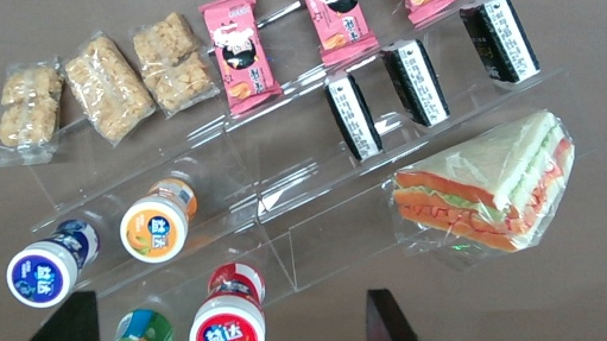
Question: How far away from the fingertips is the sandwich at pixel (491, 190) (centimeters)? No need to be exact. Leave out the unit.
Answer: 21

